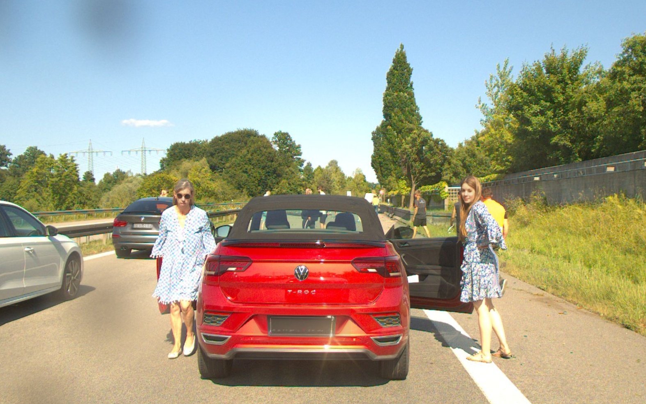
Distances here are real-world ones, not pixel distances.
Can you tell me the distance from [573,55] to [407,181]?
120 ft

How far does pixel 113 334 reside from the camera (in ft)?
25.1

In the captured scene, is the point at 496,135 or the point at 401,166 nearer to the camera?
the point at 496,135

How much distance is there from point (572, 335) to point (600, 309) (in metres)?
2.03

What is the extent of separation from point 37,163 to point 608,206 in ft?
207

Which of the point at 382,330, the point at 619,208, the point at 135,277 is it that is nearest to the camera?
the point at 382,330

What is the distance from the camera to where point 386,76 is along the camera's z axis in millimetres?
63307

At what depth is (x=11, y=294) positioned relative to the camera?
815 centimetres

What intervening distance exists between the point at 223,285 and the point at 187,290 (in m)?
1.44

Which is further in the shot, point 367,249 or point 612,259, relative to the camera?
point 612,259

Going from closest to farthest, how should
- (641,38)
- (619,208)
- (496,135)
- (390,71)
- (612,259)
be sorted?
(612,259) → (619,208) → (641,38) → (496,135) → (390,71)

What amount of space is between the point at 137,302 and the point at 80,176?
6474 cm

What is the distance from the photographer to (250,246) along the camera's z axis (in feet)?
17.1

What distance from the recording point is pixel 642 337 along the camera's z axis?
24.2 feet

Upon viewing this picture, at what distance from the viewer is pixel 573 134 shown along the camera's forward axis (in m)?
27.2

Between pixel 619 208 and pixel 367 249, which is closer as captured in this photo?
pixel 367 249

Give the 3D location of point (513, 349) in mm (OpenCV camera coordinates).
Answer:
(1859, 1372, 6435)

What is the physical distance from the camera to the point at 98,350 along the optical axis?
6.81 m

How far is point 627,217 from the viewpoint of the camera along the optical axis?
1666cm

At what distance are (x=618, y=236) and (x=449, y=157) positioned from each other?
35.2 metres

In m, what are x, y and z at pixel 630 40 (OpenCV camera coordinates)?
(9.39, -4.71, 19.90)

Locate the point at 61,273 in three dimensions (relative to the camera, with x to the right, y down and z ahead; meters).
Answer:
(-3.69, 0.96, 9.53)

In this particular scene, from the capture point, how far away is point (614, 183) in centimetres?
2044
